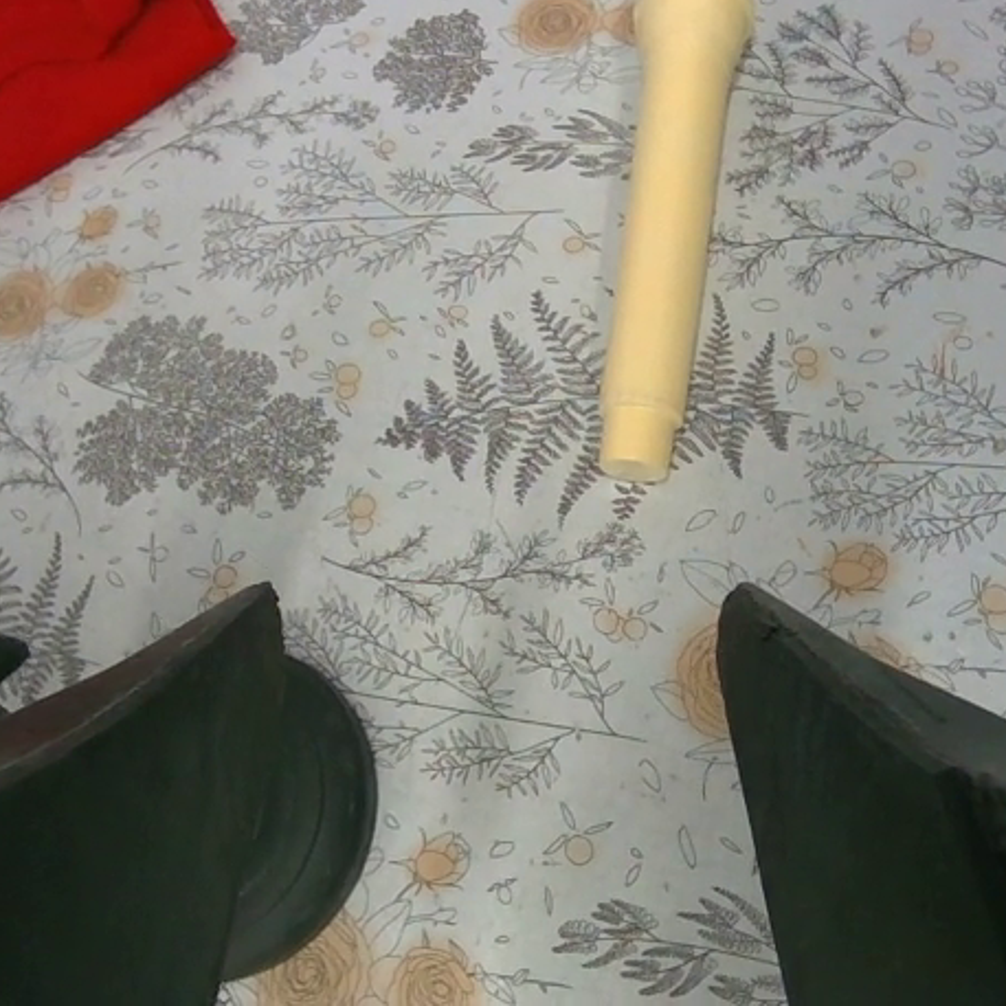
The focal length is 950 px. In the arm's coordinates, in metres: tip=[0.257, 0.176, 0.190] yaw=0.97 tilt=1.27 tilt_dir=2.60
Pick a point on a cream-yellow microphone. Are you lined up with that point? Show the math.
Cream-yellow microphone: at (673, 216)
Where the gripper would land if it went straight down: (621, 753)
Offset right in the picture ~ 0.032 m
Offset up in the picture ~ 0.188 m
Picture right, in the arm's axes = (cos(yaw), sin(yaw)) = (cos(0.97), sin(0.97)) = (0.565, 0.825)
Picture up, in the arm's axes = (-sin(yaw), cos(yaw)) = (-0.825, 0.565)
Move = offset right * picture right + offset up * picture up = 0.032 * (0.565, 0.825) + 0.188 * (-0.825, 0.565) = (-0.137, 0.133) m
Target = tip + move = (0.257, 0.176) + (-0.137, 0.133) = (0.120, 0.309) m
Distance to move = sqrt((-0.137)**2 + 0.133**2) = 0.191 m
Lined up (within 0.02 m)? 0.191 >= 0.02, so no
